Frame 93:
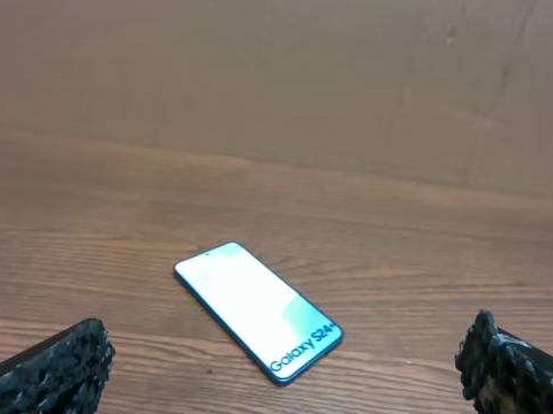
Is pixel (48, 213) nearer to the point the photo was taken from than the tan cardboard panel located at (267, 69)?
yes

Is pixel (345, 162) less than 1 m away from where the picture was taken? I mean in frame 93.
yes

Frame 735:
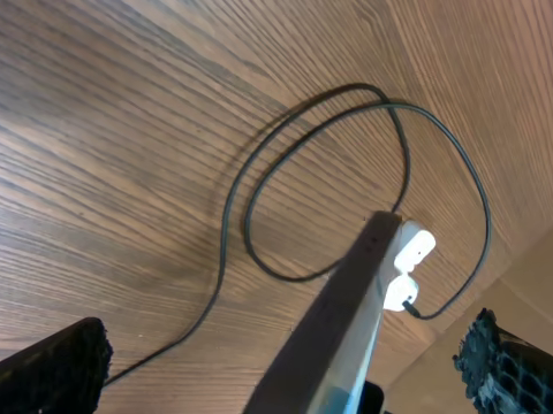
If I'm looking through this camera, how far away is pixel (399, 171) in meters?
0.404 m

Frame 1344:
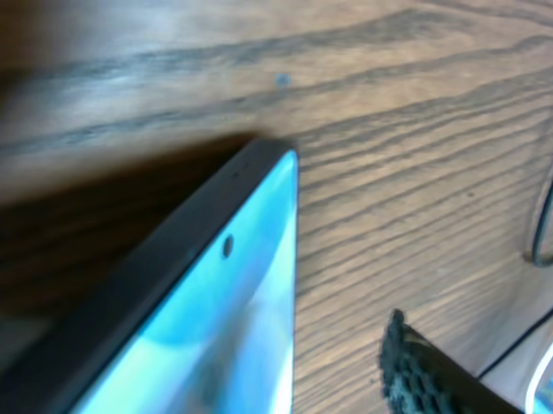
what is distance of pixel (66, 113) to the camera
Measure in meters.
0.062 m

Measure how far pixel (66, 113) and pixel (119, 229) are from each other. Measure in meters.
0.024 m

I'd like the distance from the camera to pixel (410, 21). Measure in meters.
0.094 m

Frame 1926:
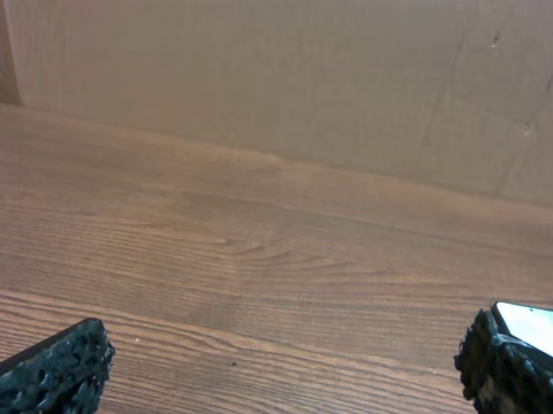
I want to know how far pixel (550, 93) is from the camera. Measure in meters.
0.528 m

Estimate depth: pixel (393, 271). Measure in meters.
0.398 m

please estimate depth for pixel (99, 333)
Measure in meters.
0.093 m

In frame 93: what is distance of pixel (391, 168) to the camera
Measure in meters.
0.628 m

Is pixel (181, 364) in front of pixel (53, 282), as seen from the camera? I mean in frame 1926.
yes

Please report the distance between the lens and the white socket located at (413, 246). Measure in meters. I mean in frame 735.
0.457 m

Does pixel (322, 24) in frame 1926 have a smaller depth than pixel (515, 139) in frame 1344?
no

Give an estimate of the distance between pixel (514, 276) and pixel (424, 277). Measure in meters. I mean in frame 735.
0.274 m

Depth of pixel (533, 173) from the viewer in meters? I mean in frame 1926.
0.586 m

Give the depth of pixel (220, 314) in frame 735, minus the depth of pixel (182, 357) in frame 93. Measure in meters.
0.118 m

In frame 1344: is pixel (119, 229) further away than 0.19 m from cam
no

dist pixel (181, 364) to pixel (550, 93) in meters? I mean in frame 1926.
0.605 m

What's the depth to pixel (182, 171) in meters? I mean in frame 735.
0.287 m

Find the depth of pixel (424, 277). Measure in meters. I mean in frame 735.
0.573 m

